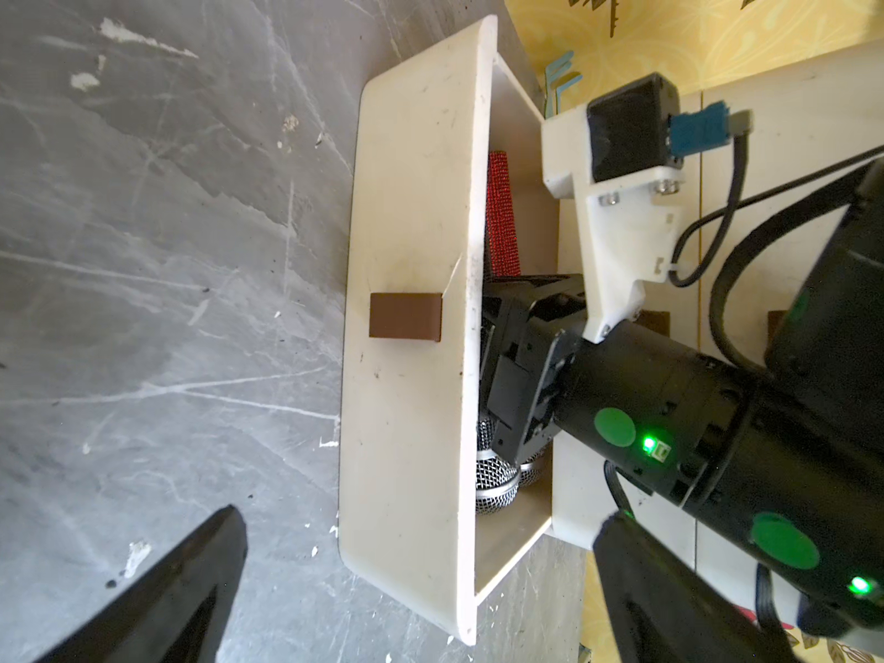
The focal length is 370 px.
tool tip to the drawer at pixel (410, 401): 3.0 inches.
